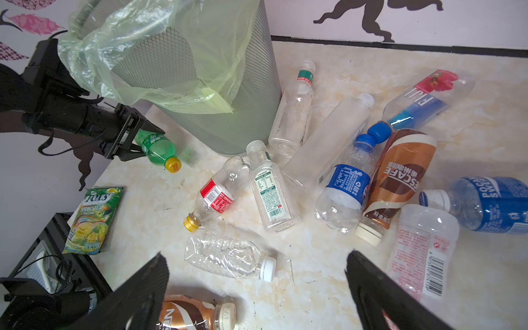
Would a small move of the gripper to the camera's right take it farther from the blue-labelled bottle at x=347, y=188?
[A] yes [B] no
[B] no
Using only one horizontal arrow key, which one, right or left, walks a crosshair from the red-labelled bottle at x=217, y=197 onto the blue-labelled bottle at x=347, y=188?
[A] right [B] left
[A] right
